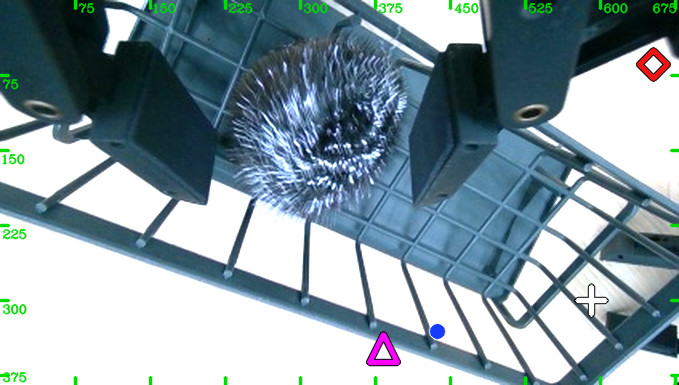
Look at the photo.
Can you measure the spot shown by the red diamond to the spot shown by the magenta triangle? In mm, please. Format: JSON {"value_mm": 252}
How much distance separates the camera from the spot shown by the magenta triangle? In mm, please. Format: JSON {"value_mm": 272}
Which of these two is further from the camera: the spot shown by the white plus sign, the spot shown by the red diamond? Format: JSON {"value": "spot shown by the white plus sign"}
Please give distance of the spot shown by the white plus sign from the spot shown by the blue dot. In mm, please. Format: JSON {"value_mm": 123}
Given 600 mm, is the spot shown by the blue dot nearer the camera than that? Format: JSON {"value": true}
